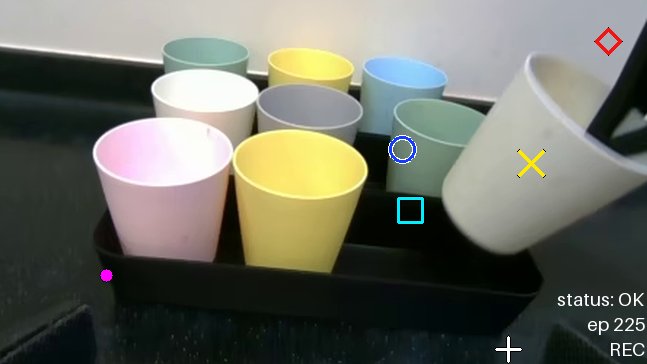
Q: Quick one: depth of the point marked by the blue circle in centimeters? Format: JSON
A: {"estimate_cm": 33.4}
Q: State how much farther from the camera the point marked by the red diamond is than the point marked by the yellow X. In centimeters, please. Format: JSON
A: {"estimate_cm": 25.5}
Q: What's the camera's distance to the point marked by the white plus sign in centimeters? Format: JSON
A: {"estimate_cm": 28.6}
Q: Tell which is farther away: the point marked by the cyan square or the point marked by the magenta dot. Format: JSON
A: {"estimate": "point marked by the cyan square"}
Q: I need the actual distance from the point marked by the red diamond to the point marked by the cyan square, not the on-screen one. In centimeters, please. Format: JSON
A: {"estimate_cm": 29.9}
